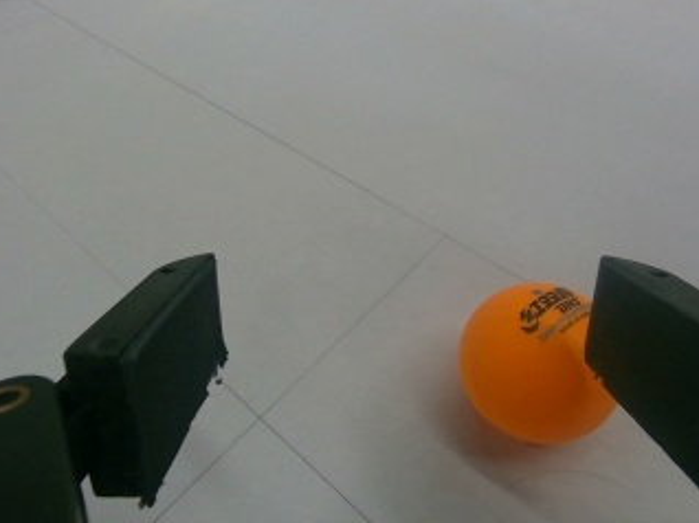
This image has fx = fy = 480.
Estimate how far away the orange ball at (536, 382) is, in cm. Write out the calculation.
True span ≈ 3.7 cm
Edge pixels: (513, 289), (551, 443)
Span in the image = √((551 − 513)² + (443 − 289)²) = 159 px
Distance = focal length × true span / span in the image = 480 × 3.7 / 159 = 11.2 cm
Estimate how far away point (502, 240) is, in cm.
17.8
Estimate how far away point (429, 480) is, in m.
0.125
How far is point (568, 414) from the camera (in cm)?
10.6
